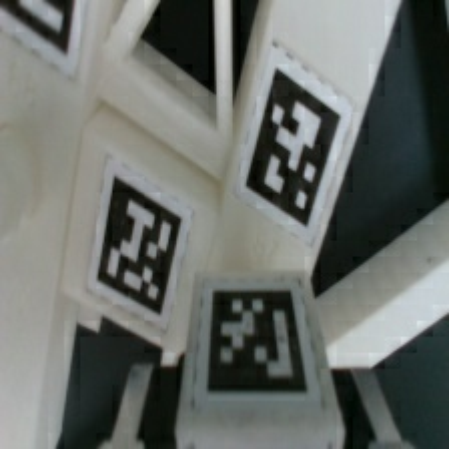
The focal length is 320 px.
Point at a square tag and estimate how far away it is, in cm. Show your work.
Pixel: (143, 231)
Opposite edges: (97, 236), (183, 252)
Apparent size = √((183 - 97)² + (252 - 236)²) = 87 px
Physical size ≈ 2.6 cm
Distance from the camera = focal length × physical size / apparent size = 320 × 2.6 / 87 = 9.6 cm
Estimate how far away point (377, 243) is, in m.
0.203
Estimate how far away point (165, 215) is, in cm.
9.5
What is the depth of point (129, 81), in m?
0.094
